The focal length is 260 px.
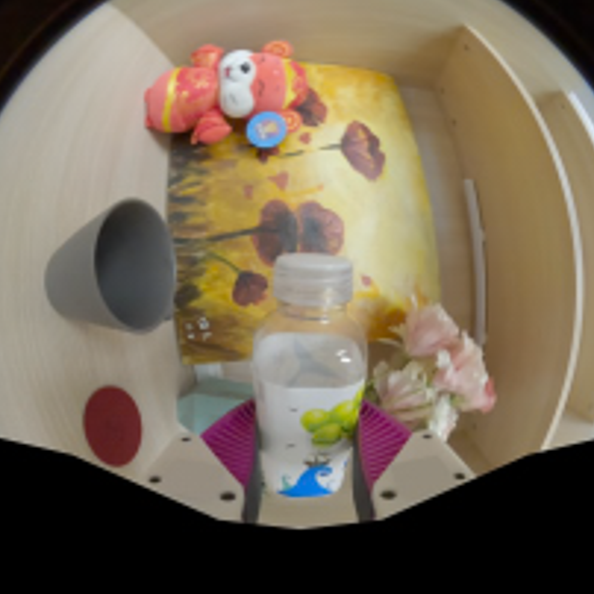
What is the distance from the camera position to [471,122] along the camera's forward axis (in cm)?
27.4

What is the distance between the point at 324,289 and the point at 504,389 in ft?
1.321

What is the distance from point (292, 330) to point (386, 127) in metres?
0.406

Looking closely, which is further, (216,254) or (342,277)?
(216,254)

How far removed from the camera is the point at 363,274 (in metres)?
0.348

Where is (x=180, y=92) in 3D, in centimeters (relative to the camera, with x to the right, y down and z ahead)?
(-14.5, -25.3, 21.3)

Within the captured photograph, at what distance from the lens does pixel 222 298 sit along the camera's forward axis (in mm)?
329

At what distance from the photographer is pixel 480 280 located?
1.182 feet

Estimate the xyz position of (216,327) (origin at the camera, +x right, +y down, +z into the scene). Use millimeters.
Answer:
(-108, 41, 330)

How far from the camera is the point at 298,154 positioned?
0.328m

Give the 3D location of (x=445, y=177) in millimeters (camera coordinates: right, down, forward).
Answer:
(272, -219, 377)

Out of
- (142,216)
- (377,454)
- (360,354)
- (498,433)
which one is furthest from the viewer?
(498,433)

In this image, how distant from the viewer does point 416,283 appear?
360mm

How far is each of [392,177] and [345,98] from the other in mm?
165

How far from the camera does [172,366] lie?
317mm

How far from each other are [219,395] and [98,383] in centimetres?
15.6

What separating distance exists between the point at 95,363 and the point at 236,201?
0.861ft

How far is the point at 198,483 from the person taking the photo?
0.066 m

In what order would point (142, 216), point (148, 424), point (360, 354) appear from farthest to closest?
1. point (148, 424)
2. point (142, 216)
3. point (360, 354)

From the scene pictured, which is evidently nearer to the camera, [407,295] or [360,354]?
[360,354]

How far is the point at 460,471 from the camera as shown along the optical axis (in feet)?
0.200

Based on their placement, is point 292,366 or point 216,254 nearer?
point 292,366

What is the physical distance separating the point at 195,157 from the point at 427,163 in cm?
39.2
